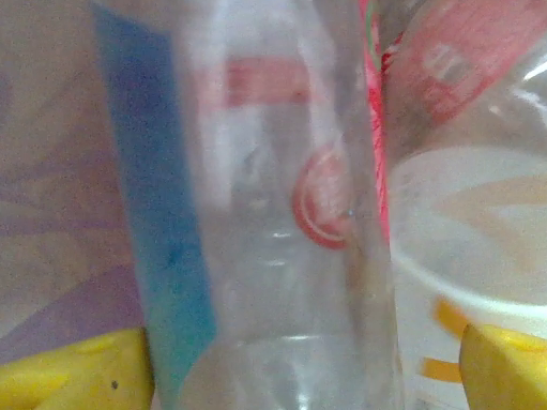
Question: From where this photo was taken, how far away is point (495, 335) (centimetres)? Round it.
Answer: Estimated at 8 centimetres.

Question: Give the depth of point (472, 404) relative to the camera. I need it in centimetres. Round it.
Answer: 9 centimetres, roughly.

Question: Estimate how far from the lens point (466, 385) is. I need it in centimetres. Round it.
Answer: Somewhere near 9 centimetres.

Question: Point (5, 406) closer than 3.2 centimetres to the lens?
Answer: no

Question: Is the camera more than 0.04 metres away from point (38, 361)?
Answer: yes

